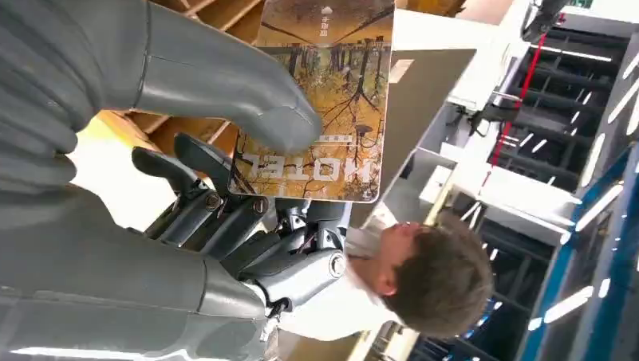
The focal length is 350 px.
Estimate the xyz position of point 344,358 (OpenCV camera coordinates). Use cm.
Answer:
(16.8, 121.8, 233.2)

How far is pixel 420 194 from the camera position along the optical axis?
116.53 inches

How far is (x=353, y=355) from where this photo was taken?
2.340 meters

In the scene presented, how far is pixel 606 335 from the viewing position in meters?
3.379

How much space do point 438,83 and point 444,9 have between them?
41.4 centimetres

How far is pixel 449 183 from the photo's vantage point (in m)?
2.965

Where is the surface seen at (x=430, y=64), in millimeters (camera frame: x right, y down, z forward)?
(176, -185, 551)

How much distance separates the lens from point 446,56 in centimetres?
54.9

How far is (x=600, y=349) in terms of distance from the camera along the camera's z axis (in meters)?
3.325

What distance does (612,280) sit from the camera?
3605 mm

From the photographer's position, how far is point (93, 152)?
350 millimetres

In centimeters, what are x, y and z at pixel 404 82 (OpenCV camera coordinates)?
(13.4, -15.4, 54.7)

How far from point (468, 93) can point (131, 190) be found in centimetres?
69.0

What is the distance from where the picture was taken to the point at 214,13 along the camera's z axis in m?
0.316

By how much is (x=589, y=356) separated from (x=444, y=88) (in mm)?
4131
